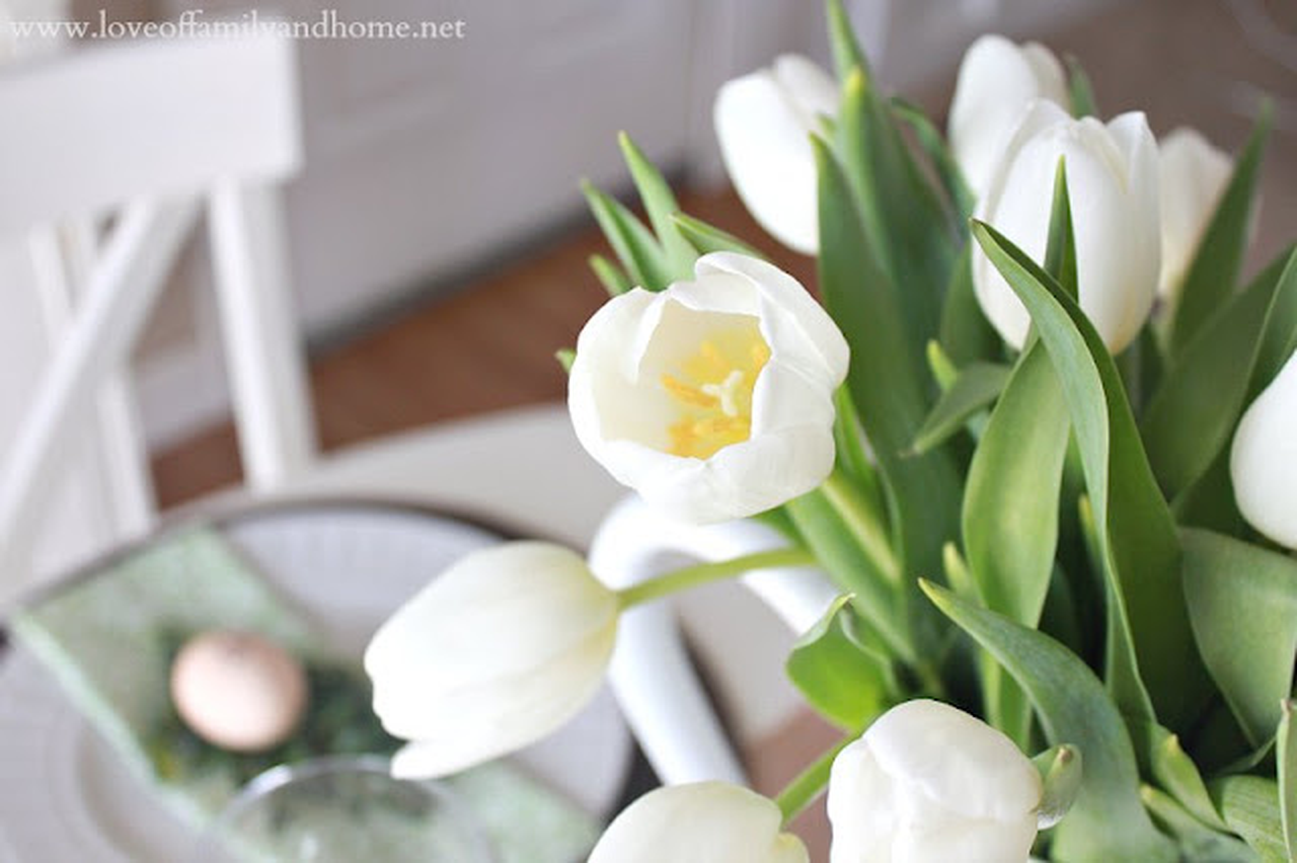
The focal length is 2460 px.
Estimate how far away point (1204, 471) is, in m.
0.58
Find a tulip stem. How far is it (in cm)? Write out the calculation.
Pixel: (712, 574)
Edges: (619, 596), (809, 552)
Size in the image = sqrt((809 - 619)^2 + (596 - 552)^2) = 195 px
Physical size: about 4.6 cm
Depth = focal length * physical size / size in the image = 2460 * 4.6 / 195 = 58.0 cm
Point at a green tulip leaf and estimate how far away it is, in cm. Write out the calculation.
Pixel: (1115, 503)
Edges: (989, 227), (1184, 726)
Size in the image = sqrt((1184 - 989)^2 + (726 - 227)^2) = 536 px
Physical size: about 11.8 cm
Depth = focal length * physical size / size in the image = 2460 * 11.8 / 536 = 54.2 cm
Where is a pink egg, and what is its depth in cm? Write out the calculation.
Pixel: (238, 689)
Edges: (173, 663), (300, 716)
Size in the image = sqrt((300 - 173)^2 + (716 - 663)^2) = 138 px
Physical size: about 5.4 cm
Depth = focal length * physical size / size in the image = 2460 * 5.4 / 138 = 96.3 cm
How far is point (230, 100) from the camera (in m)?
1.22
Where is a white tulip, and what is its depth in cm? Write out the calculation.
Pixel: (712, 389)
Edges: (572, 414), (846, 365)
Size in the image = sqrt((846 - 572)^2 + (414 - 365)^2) = 278 px
Physical size: about 5.6 cm
Depth = focal length * physical size / size in the image = 2460 * 5.6 / 278 = 49.6 cm
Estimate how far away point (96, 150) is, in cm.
120.4
